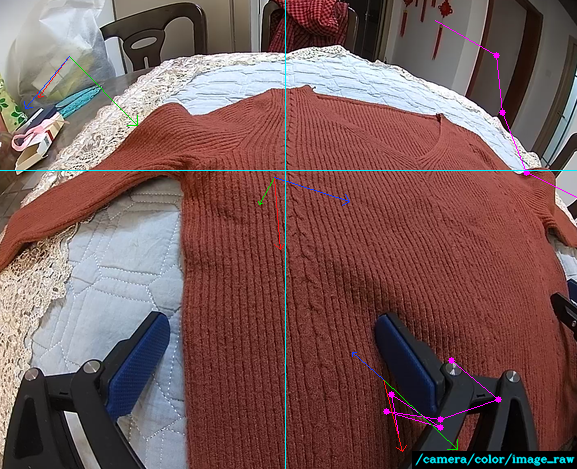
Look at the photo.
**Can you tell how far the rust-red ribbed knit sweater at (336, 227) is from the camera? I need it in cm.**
13.7 cm

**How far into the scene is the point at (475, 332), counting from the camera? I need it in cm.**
9.8 cm

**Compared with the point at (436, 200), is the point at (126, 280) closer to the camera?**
Yes

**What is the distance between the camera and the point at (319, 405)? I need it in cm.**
8.2 cm

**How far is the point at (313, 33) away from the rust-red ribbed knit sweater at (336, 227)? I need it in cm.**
96.6 cm

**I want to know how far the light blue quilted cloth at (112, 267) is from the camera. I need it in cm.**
11.8 cm

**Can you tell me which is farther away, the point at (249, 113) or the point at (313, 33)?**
The point at (313, 33)

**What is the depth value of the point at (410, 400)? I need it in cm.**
6.8 cm

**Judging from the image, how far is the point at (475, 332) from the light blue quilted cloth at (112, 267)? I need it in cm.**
20.6 cm

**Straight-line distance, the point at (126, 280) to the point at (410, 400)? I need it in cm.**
14.6 cm

